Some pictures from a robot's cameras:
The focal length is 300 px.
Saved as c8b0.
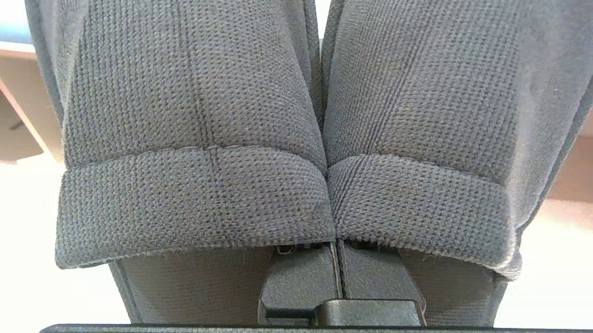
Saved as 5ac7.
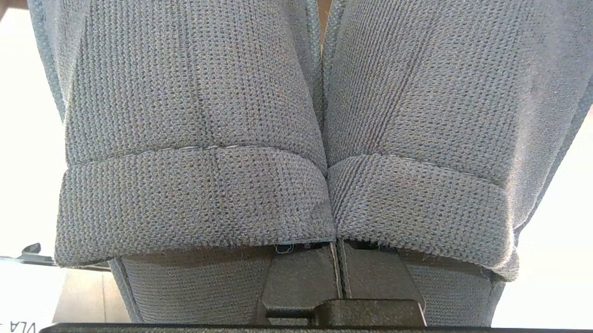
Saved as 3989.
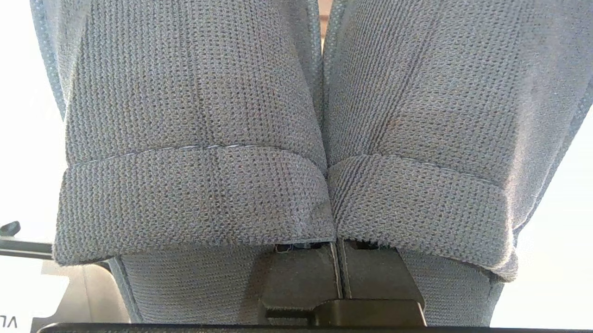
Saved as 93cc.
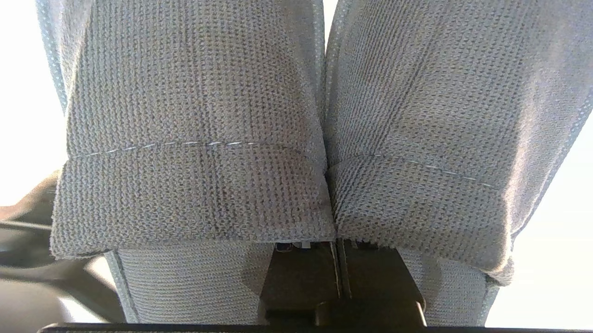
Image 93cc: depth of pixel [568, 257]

approx. 0.479 meters

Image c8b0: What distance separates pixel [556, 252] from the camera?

approx. 0.860 meters

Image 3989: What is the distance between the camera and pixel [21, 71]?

approx. 0.584 meters

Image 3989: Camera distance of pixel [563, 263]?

approx. 0.579 meters

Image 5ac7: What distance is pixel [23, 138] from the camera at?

approx. 0.653 meters

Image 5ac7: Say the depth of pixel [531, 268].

approx. 0.620 meters

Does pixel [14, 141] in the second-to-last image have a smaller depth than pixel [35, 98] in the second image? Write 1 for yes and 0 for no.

1

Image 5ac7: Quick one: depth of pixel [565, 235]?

approx. 0.639 meters

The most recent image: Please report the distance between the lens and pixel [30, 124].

approx. 0.464 meters

